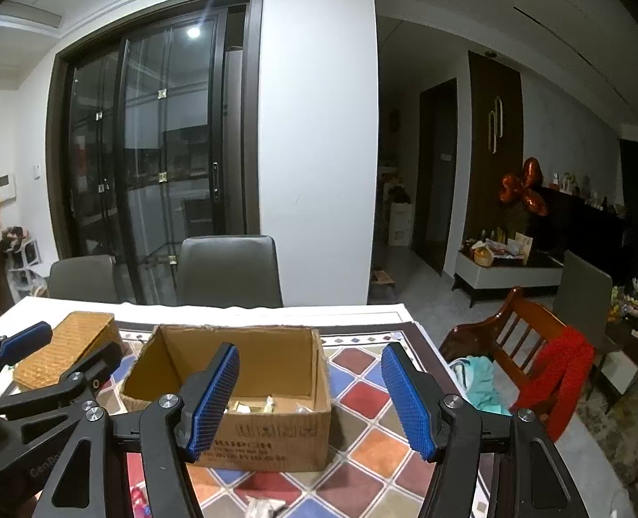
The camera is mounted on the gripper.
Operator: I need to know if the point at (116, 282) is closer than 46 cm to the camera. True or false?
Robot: false
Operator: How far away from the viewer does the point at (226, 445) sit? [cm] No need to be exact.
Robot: 24 cm
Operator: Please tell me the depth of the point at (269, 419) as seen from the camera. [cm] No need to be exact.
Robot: 22 cm
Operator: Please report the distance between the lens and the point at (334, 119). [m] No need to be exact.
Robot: 1.22 m
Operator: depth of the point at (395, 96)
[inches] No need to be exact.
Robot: 133 in
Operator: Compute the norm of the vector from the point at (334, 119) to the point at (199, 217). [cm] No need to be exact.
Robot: 91 cm
